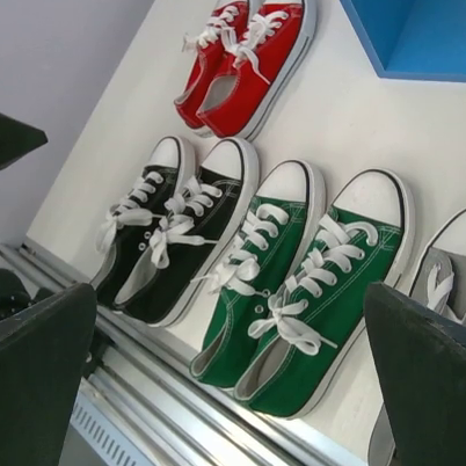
If the gripper drifted off the green shoe at (362, 245) and ended up over the black shoe at (205, 218), which way did it drift, right or left?
Answer:
left
To bring the green shoe at (362, 245) and the gripper together by moving only the green shoe at (362, 245), which way should it go in the camera view: right or left?
Answer:
left
